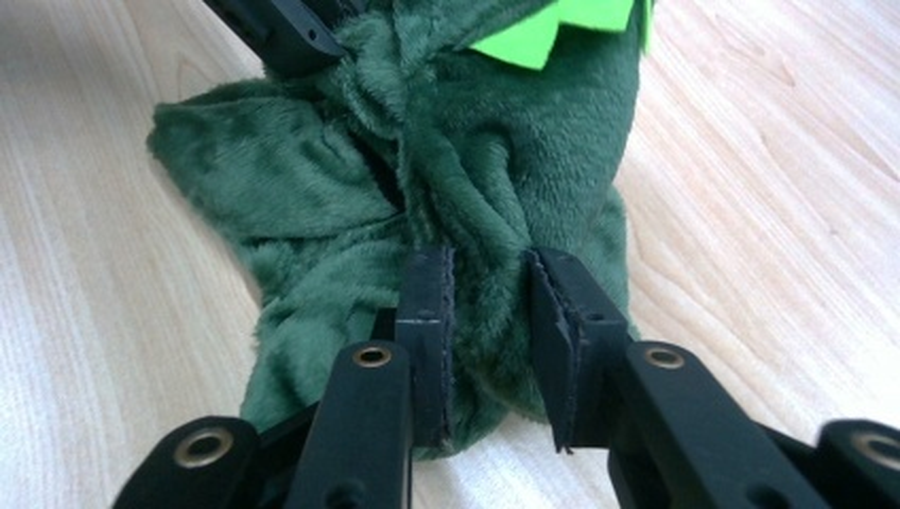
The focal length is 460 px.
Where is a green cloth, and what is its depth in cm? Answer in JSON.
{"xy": [497, 136], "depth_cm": 12.4}
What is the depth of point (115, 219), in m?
0.162
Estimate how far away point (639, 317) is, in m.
0.178
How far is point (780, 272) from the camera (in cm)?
19.9
